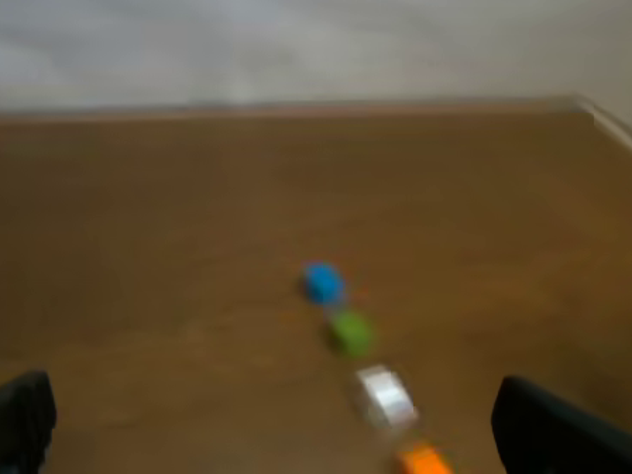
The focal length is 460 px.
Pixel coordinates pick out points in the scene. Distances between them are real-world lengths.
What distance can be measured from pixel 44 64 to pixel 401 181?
0.495 m

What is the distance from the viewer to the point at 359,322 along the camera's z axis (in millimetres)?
408

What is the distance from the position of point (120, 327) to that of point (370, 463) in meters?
0.227

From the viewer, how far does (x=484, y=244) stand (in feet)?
1.904

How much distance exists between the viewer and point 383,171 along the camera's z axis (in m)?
0.655

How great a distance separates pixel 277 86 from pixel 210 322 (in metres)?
0.442

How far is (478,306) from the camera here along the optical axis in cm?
49.7

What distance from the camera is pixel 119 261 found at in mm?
427

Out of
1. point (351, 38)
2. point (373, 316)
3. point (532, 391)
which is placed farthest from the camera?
point (351, 38)

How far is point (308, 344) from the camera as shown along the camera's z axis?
0.410 m

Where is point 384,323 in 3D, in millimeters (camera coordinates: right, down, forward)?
(64, 83, 448)

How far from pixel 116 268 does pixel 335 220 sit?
25.4 cm

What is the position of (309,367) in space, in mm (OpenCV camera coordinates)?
(-6, 111, 393)

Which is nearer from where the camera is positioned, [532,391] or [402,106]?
[532,391]

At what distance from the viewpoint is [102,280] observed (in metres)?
0.407

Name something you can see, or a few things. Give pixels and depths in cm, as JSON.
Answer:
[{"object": "blue cube", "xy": [322, 282], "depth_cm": 43.8}]

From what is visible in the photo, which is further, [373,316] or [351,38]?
[351,38]

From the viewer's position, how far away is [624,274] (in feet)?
1.966
